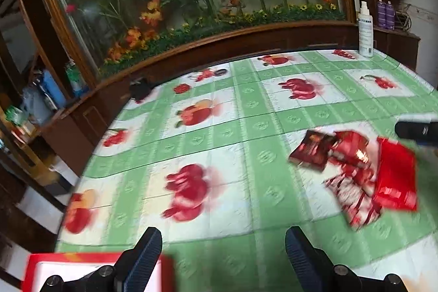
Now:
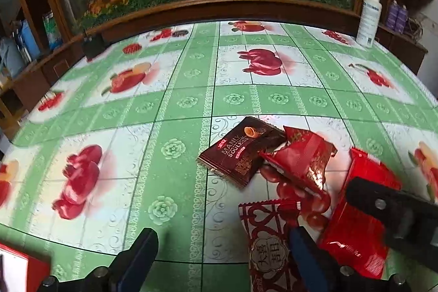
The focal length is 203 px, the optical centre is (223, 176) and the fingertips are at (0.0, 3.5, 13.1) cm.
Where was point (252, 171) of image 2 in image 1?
[324, 161]
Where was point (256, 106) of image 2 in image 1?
[310, 122]
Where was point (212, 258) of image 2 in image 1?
[317, 215]
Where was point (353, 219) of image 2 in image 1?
[390, 175]
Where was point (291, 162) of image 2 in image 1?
[347, 150]
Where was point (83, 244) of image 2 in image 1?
[210, 235]
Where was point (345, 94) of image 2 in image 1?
[364, 101]
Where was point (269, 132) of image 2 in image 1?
[325, 137]
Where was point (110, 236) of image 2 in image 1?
[237, 221]
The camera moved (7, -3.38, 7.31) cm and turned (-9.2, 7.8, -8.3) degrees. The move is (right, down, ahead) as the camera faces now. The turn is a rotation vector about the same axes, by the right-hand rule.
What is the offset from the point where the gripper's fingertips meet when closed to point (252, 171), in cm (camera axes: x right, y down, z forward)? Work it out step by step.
Same point in image 1: (324, 161)
Lens distortion: too large to triangulate
Depth: about 14.7 cm
Right of the camera = (x - centre x) * depth / focal length = (252 - 223) * 14.7 / 203 = 2.1 cm
Down from the camera = (y - centre y) * depth / focal length = (171 - 176) * 14.7 / 203 = -0.4 cm
Offset = (right, down, depth) - fingertips = (2.1, -0.4, 14.7) - (0.0, 3.5, 13.1) = (2.1, -3.9, 1.6) cm
Between the fingers? no
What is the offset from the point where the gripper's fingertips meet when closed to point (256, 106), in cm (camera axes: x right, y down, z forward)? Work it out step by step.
Same point in image 1: (310, 122)
Lens distortion: too large to triangulate
Depth: about 19.9 cm
Right of the camera: about 3.5 cm
Down from the camera: about -7.2 cm
Offset = (right, down, depth) - fingertips = (3.5, -7.2, 19.9) - (0.0, 3.5, 13.1) = (3.5, -10.7, 6.8) cm
Between the fingers? no
